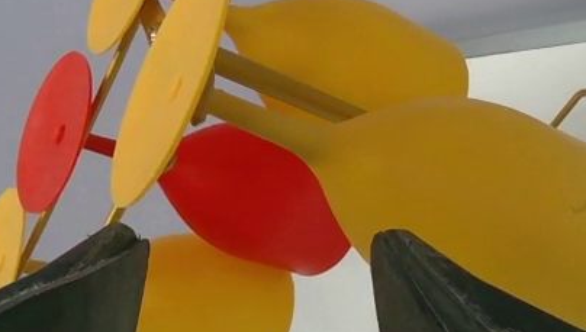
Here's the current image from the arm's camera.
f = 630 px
the surface at column 498, row 232 camera distance: 19.3 centimeters
the surface at column 493, row 281-the surface at column 476, row 73 closer to camera: the surface at column 493, row 281
farthest of the surface at column 90, row 164 and the surface at column 527, row 193: the surface at column 90, row 164
depth of the surface at column 305, row 241: 34.0 centimeters
the surface at column 582, row 190 camera depth: 20.1 centimeters
distance from the surface at column 582, row 190 to the surface at column 476, row 73: 37.7 centimeters
